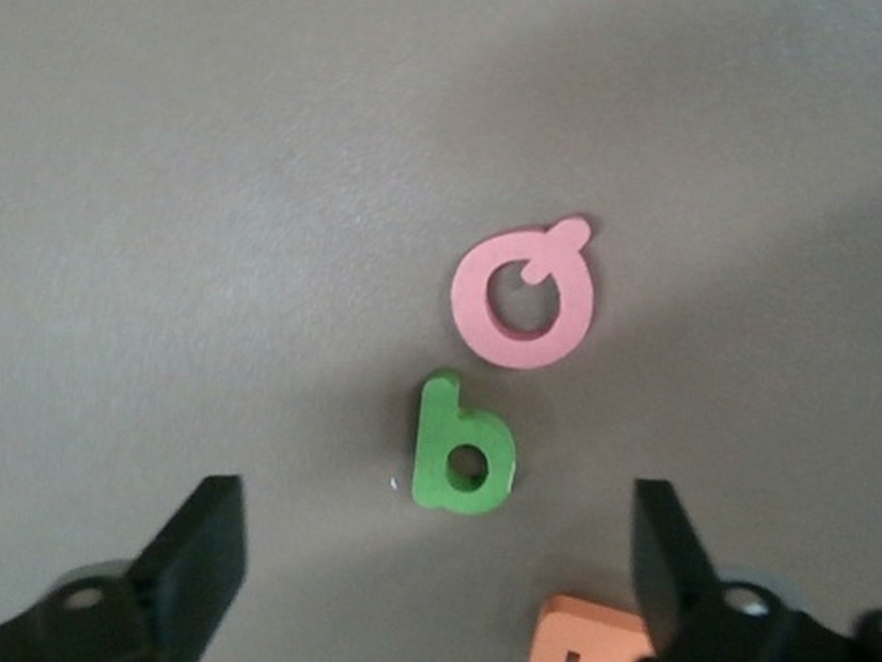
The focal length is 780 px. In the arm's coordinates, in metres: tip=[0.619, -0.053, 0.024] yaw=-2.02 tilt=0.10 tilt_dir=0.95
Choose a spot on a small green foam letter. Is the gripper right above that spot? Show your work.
Small green foam letter: pixel (450, 428)
Where the gripper would land: (451, 489)
Error right in the image ≈ 0.000 m
Error up in the image ≈ 0.016 m
Image right, in the arm's axes = (cos(yaw), sin(yaw)) = (cos(-2.02), sin(-2.02)) = (-0.434, -0.901)
Image up, in the arm's axes = (-sin(yaw), cos(yaw)) = (0.901, -0.434)
Move = error right · image right + error up · image up = 0.000 · (-0.434, -0.901) + 0.016 · (0.901, -0.434) = (0.014, -0.007) m
Target = tip + move = (0.619, -0.053) + (0.014, -0.007) = (0.633, -0.060) m
Distance to move = √(0.014² + (-0.007)²) = 0.016 m
Lined up (within 0.02 m)? 0.016 < 0.02, so yes
